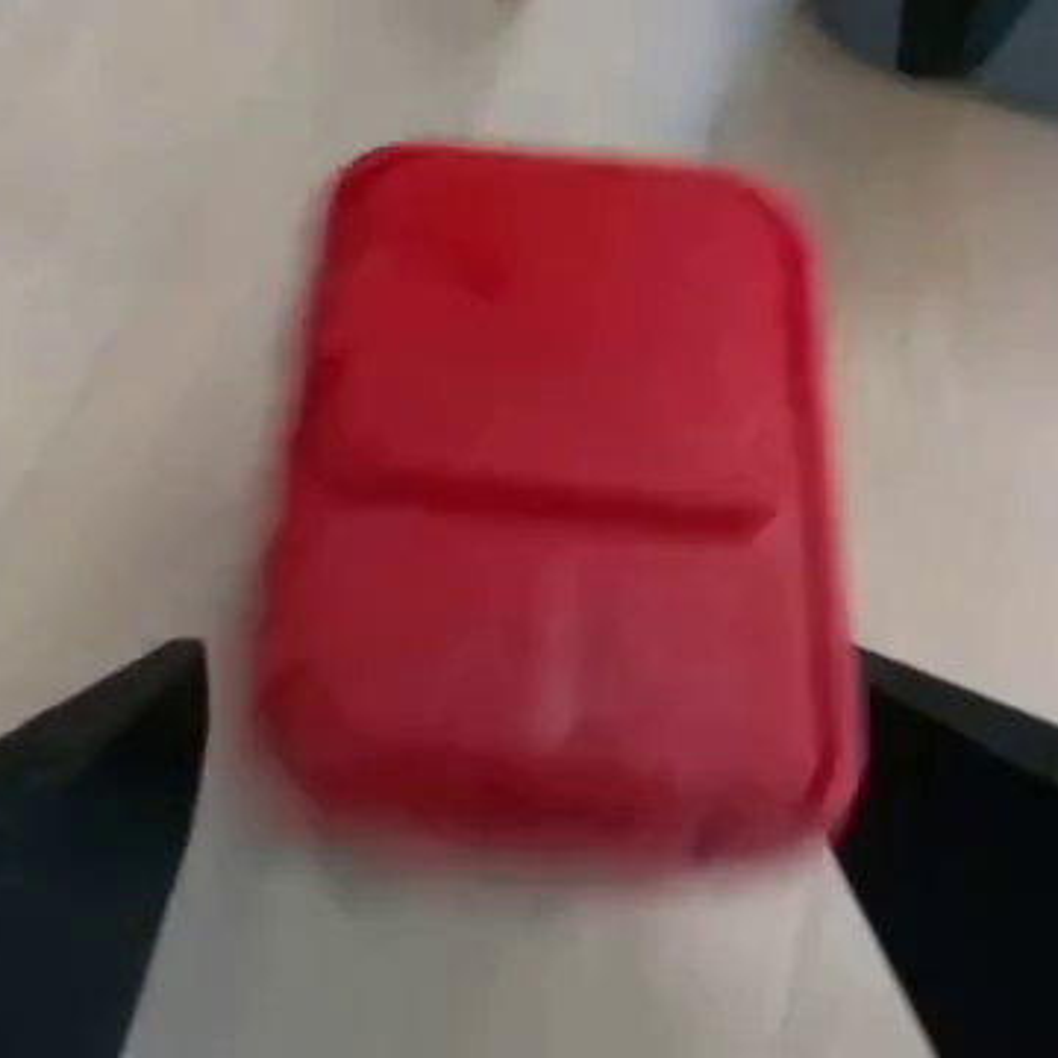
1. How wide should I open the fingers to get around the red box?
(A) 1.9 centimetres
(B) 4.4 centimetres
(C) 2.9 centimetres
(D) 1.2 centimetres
(B)
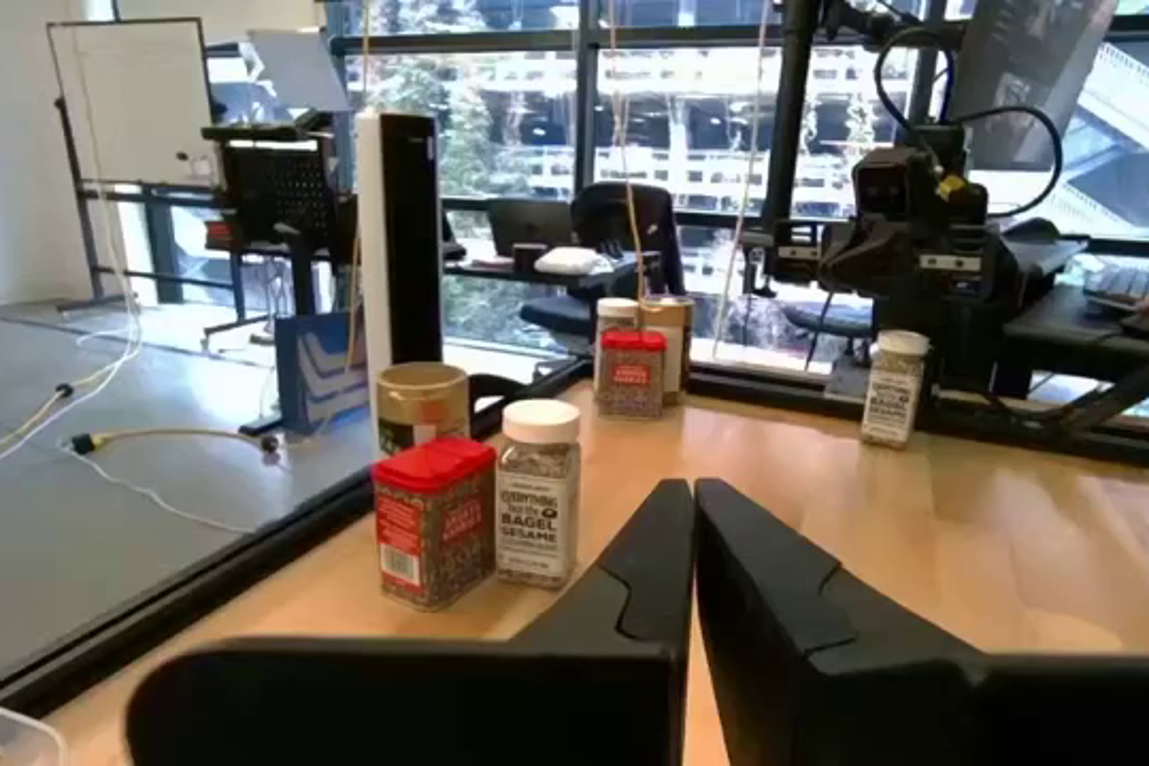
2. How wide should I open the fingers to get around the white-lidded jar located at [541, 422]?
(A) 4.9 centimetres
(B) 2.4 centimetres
(A)
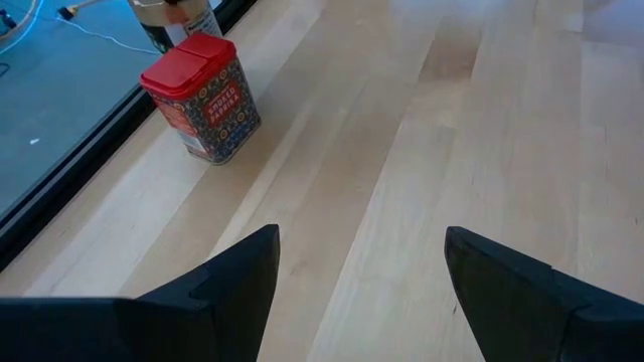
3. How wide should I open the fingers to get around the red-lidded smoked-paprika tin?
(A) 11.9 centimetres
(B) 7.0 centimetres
(B)
